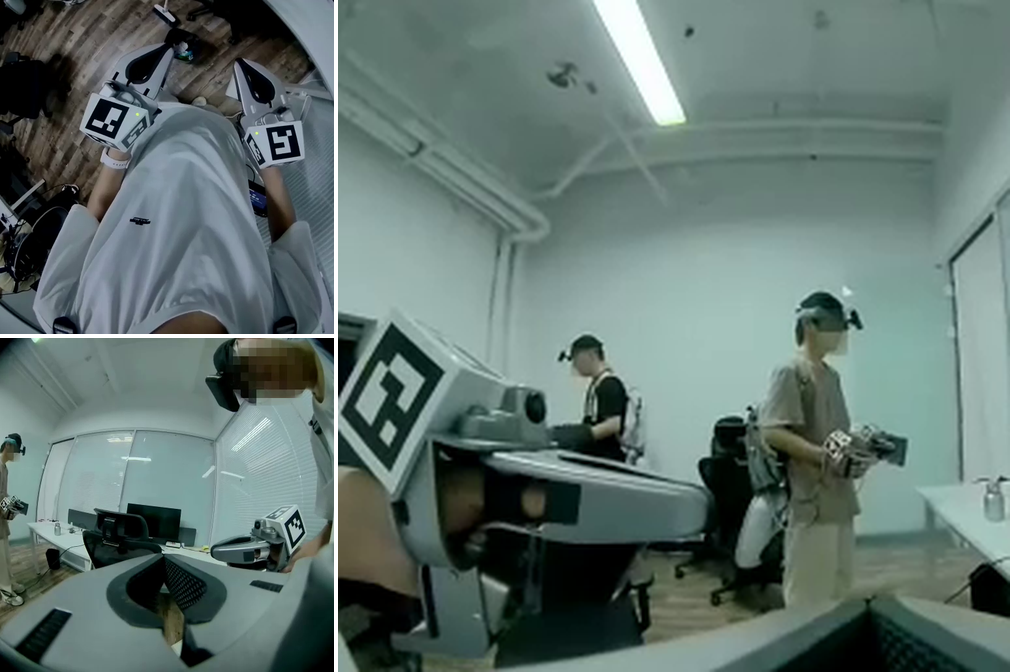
(1) From the camera's viewpoint, is the surface at column 683, row 177 closer in than the surface at column 543, row 565?
Solution: No.
(2) From the camera's viewpoint, is the surface at column 1000, row 456 closer in than the surface at column 637, row 270?
Solution: Yes.
(3) Checking: how far is the surface at column 713, row 129 from my camera right now? I need it in m. Digits only.
Solution: 3.37
(4) how far is it the surface at column 903, row 252 to the surface at column 626, row 111
I need it in m. Digits only.
Solution: 2.53
(5) Estimate how far from the lens the surface at column 626, row 111 is. I need it in m. Digits only.
Solution: 3.22
(6) So how far away from us is the surface at column 903, row 252 in this picture? I need it in m. Digits only.
Solution: 3.01
(7) How much distance lies between the surface at column 1000, row 456 and the surface at column 637, row 270, point to point? I need it in m. Digits only.
Solution: 3.24
